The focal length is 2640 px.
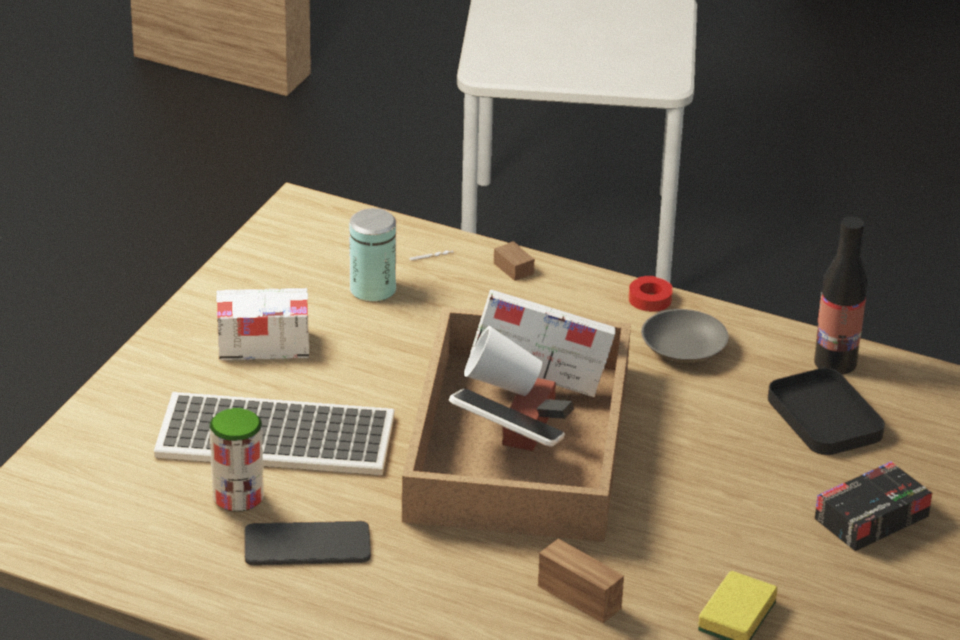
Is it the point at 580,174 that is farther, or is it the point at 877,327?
the point at 580,174

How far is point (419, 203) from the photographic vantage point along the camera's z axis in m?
5.40

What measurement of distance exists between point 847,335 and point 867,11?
8.719ft

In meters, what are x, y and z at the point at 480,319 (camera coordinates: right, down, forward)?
(0.001, -0.001, 3.620)

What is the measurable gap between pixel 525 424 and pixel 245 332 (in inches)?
17.50

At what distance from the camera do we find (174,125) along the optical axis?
18.486 ft

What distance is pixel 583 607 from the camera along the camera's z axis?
10.579 ft

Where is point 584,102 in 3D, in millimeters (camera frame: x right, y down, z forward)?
(193, -403, 4889)

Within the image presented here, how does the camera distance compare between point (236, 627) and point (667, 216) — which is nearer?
point (236, 627)

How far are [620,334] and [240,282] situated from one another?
57.5cm

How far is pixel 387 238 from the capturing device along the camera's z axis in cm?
370.9

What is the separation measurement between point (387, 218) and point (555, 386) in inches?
14.67

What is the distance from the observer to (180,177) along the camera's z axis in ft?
17.92

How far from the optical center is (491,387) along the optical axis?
11.811ft

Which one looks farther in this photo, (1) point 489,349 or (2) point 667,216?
(2) point 667,216

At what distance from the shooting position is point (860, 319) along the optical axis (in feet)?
11.84

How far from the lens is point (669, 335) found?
3.71 m
